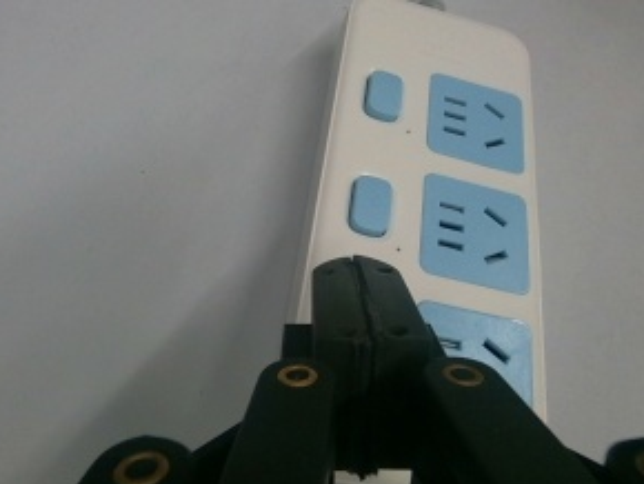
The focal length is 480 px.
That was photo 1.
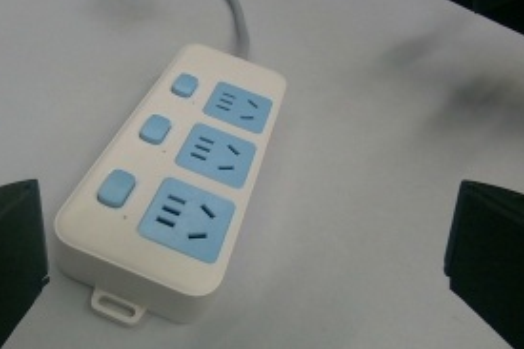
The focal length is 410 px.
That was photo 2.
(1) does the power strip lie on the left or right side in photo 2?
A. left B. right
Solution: A
